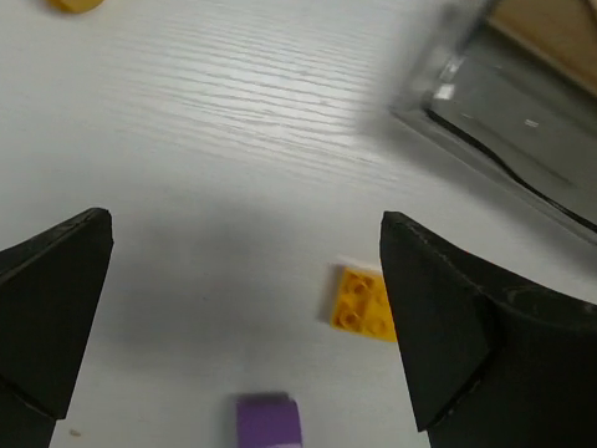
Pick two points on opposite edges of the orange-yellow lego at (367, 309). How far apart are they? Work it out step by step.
True size ≈ 3.1 cm
Endpoints: (362, 333), (377, 273)
Size in pixels = √((377 − 362)² + (333 − 273)²) = 62 px
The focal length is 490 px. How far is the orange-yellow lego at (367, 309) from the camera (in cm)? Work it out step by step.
Distance = focal length × true size ÷ size in pixels = 490 × 3.1 ÷ 62 = 24.5 cm
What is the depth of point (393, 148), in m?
0.27
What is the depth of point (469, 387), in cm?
8.5
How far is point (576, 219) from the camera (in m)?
0.23
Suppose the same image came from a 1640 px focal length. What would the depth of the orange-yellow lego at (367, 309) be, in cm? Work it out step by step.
Distance = focal length × true size ÷ size in pixels = 1640 × 3.1 ÷ 62 = 82.0 cm
